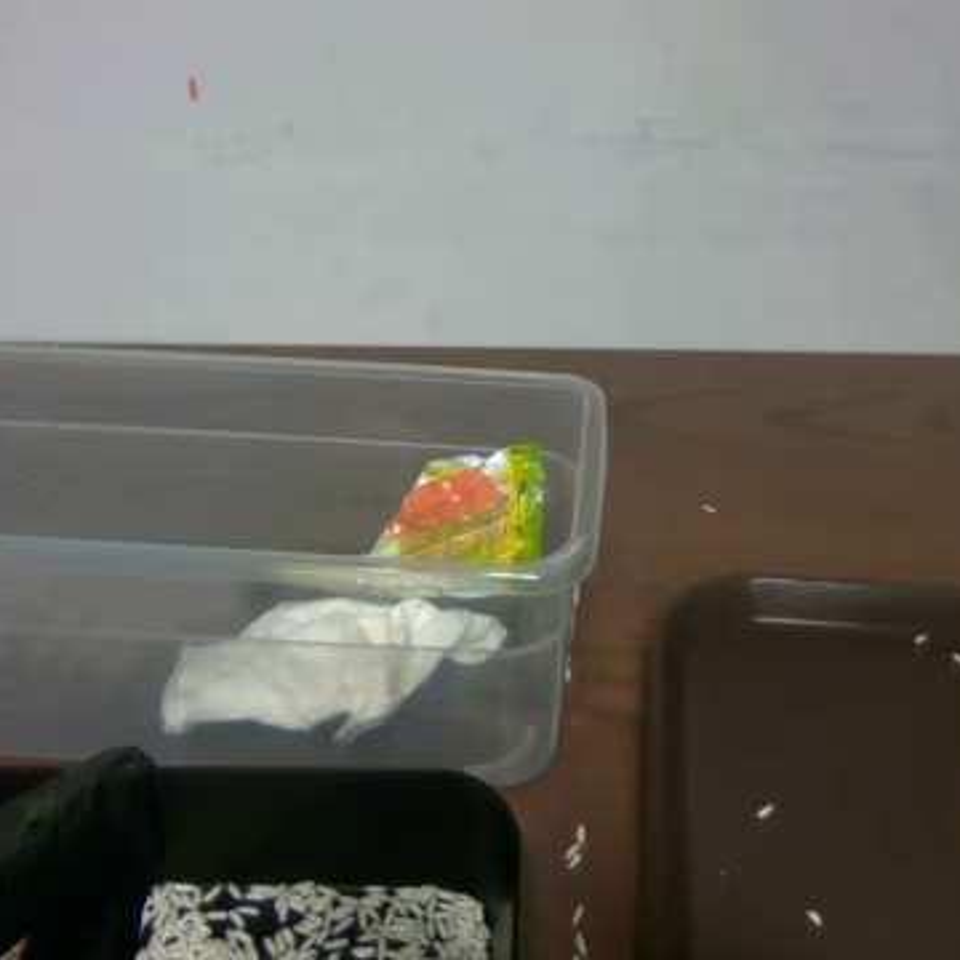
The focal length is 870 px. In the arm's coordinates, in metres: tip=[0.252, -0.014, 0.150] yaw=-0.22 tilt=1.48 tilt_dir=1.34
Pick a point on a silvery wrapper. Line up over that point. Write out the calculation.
Silvery wrapper: at (470, 502)
Where the gripper would land: below the image
Error right in the image ~ -0.033 m
Error up in the image ~ 0.209 m
Image right, in the arm's axes = (cos(yaw), sin(yaw)) = (cos(-0.22), sin(-0.22)) = (0.976, -0.218)
Image up, in the arm's axes = (-sin(yaw), cos(yaw)) = (0.218, 0.976)
Move = error right * image right + error up * image up = -0.033 * (0.976, -0.218) + 0.209 * (0.218, 0.976) = (0.013, 0.211) m
Target = tip + move = (0.252, -0.014) + (0.013, 0.211) = (0.265, 0.197) m
Distance to move = sqrt(0.013**2 + 0.211**2) = 0.211 m
Lined up before moving (within 0.02 m)? 0.211 >= 0.02, so no
